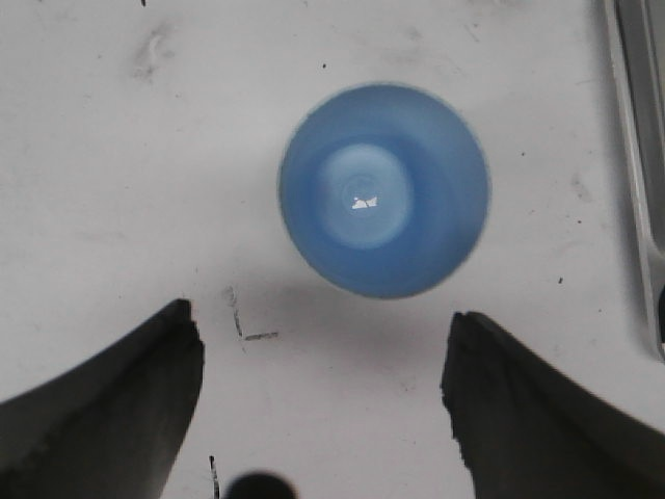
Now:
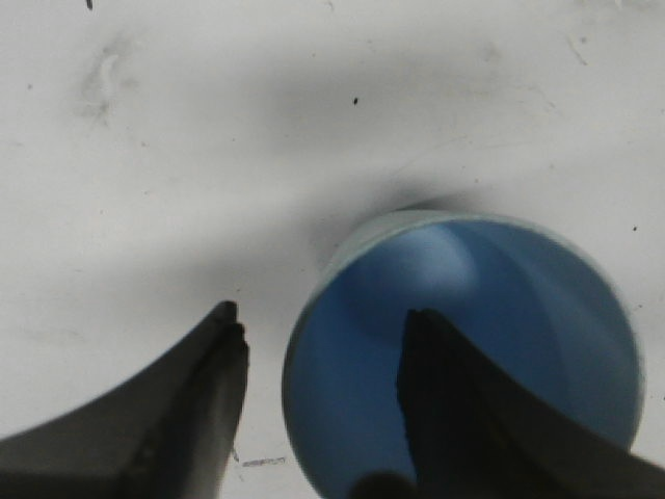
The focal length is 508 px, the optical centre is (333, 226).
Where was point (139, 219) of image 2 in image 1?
[172, 149]
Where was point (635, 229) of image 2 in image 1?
[522, 154]
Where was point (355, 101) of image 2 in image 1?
[324, 66]
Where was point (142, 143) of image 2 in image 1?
[176, 95]
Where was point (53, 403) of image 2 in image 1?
[101, 290]
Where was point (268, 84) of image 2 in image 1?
[264, 55]
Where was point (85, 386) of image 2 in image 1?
[127, 275]
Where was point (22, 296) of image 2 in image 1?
[83, 206]
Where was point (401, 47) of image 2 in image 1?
[354, 30]
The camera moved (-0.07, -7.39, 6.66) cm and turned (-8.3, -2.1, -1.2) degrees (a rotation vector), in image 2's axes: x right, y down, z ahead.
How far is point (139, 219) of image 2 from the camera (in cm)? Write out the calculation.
Same point in image 1: (172, 149)
Lens distortion: small
Corrected for the turn = (172, 149) rotated by (8.3, 2.1, 1.2) degrees = (190, 69)
Parallax in y = 69 - 219 = -150 px
Pixels from centre = 69 - 226 = -157 px
Depth = (focal length * move down - pixels from centre * move ahead) / parallax = (508 * (-7.39) - (-157) * 6.66) / (-150) = (-3754.12 - (-1045.62)) / (-150) = -2708.5 / (-150) = 18.1 cm
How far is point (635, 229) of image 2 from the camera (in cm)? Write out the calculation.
Same point in image 1: (522, 154)
Lens distortion: small
Corrected for the turn = (522, 154) rotated by (8.3, 2.1, 1.2) degrees = (552, 80)
Parallax in y = 80 - 229 = -149 px
Pixels from centre = 80 - 226 = -146 px
Depth = (focal length * move down - pixels from centre * move ahead) / parallax = (508 * (-7.39) - (-146) * 6.66) / (-149) = (-3754.12 - (-972.36)) / (-149) = -2781.76 / (-149) = 18.7 cm
